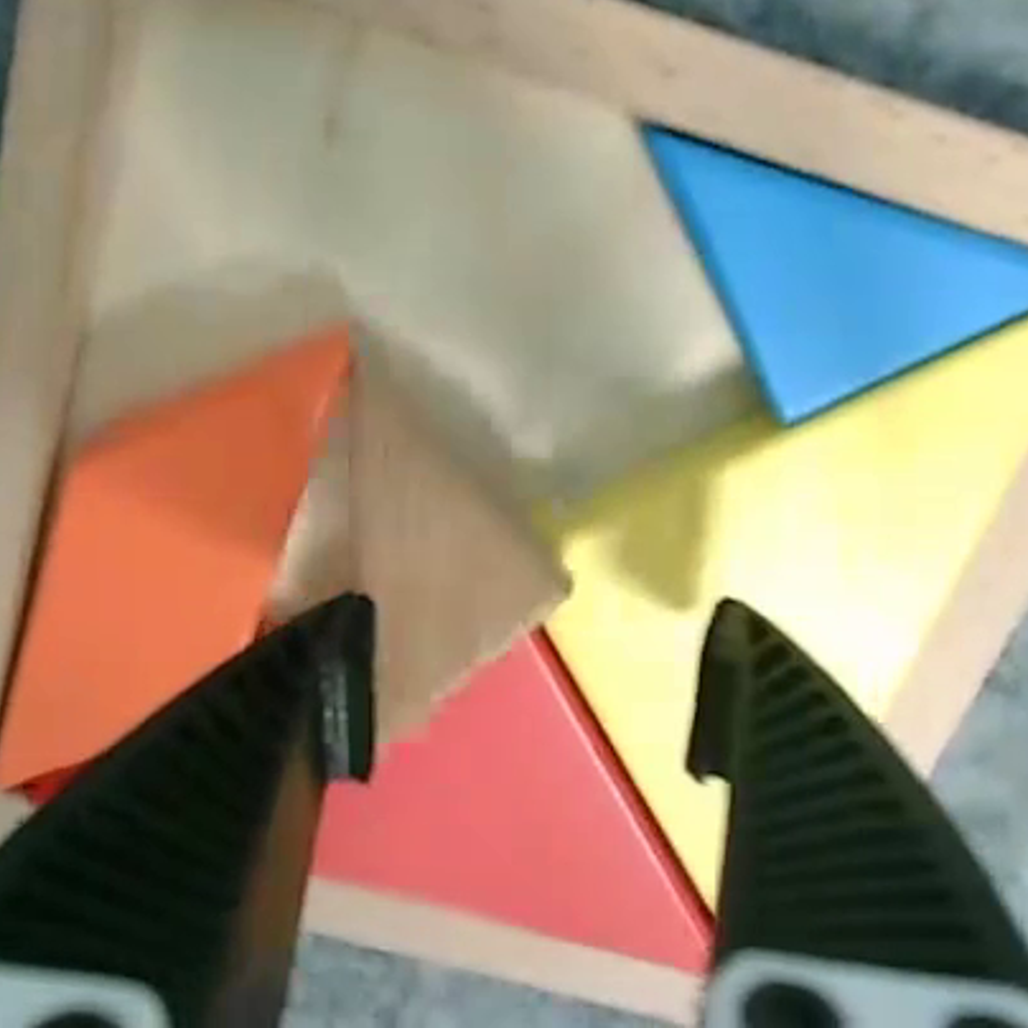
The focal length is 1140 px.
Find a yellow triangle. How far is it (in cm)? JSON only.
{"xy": [840, 520], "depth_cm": 12.7}
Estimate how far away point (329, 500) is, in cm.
13.4
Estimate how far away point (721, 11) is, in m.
0.116
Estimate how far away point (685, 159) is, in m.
0.115
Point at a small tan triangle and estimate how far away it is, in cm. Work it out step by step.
Location: (456, 568)
Edges: (357, 555), (533, 531)
Span in pixels = √((533 − 357)² + (555 − 531)²) = 178 px
True span ≈ 2.1 cm
Distance from the camera = focal length × true span / span in pixels = 1140 × 2.1 / 178 = 13.4 cm
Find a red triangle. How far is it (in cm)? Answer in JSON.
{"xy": [507, 812], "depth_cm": 14.3}
